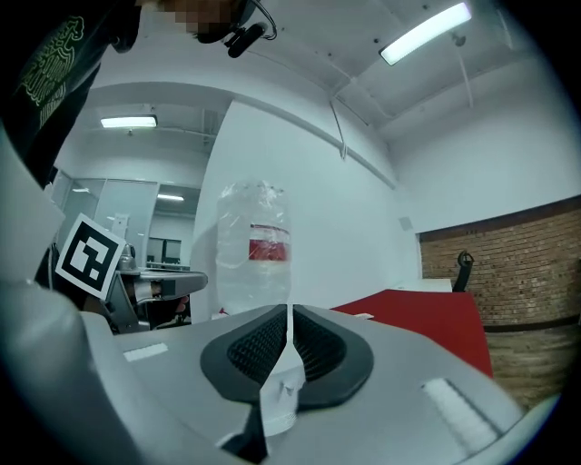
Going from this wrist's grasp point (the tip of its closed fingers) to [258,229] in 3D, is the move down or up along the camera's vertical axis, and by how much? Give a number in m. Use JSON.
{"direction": "up", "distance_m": 0.065}

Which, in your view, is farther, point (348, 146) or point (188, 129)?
point (188, 129)

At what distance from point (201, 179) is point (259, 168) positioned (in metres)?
2.064

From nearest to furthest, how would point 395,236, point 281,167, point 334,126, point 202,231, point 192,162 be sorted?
point 202,231, point 281,167, point 334,126, point 395,236, point 192,162

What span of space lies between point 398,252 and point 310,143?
1.478 meters

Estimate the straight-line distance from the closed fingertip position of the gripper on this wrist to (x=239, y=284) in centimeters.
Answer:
28.2

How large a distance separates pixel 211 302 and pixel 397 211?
2.071m

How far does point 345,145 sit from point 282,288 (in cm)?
127.6

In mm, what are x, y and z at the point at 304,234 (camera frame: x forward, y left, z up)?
(758, -76, -5)

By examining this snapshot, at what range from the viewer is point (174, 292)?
0.445ft

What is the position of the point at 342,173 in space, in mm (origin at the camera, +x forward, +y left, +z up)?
(1036, -426, 501)

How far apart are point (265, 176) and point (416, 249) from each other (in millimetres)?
1932

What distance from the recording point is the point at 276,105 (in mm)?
760

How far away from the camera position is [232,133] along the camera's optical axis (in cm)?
64.1

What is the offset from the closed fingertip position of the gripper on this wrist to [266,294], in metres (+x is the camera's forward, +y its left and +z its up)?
(0.239, 0.058, -0.109)

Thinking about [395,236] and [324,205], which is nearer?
[324,205]

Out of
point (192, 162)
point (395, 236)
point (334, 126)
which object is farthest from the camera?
point (192, 162)

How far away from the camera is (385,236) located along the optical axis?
48.30 inches

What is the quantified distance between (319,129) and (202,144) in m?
2.197

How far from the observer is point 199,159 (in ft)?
6.757

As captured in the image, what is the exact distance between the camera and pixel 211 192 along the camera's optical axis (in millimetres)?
558

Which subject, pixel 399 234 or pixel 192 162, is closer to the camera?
pixel 399 234

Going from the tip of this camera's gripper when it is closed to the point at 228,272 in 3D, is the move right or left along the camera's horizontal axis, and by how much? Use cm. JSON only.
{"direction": "left", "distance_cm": 16.6}

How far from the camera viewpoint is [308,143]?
90.6cm

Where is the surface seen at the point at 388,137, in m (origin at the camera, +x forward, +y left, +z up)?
(1.610, -1.510, 1.498)

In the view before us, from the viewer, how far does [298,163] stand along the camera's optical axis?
2.697ft

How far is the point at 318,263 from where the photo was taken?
0.773 meters
